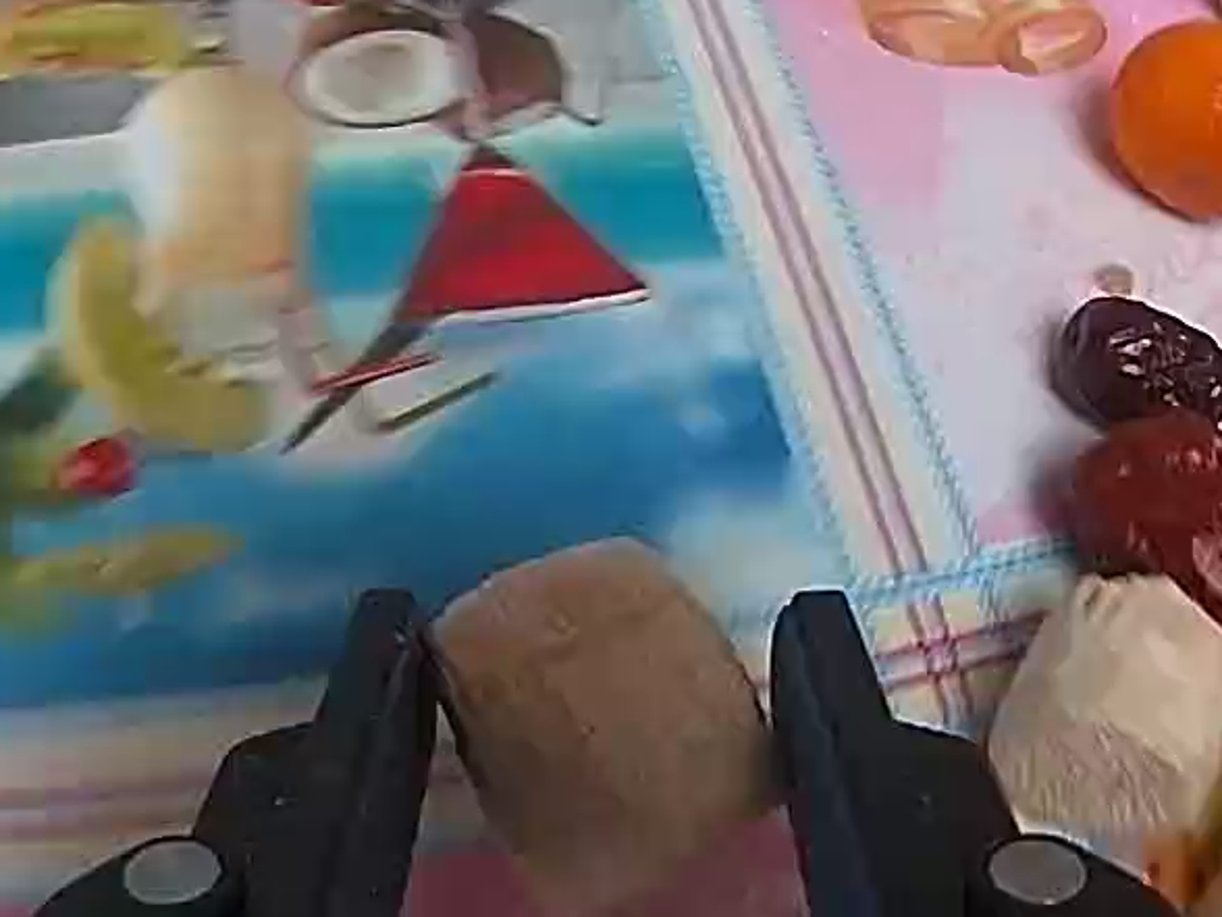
**What's the tan cylindrical chunk at (605, 722)'s width?
a: 2.1 in b: 0.6 in c: 1.1 in d: 4.1 in**
c

**the depth at the tan cylindrical chunk at (605, 722)?
a: 8.1 in b: 4.3 in c: 15.0 in**
b

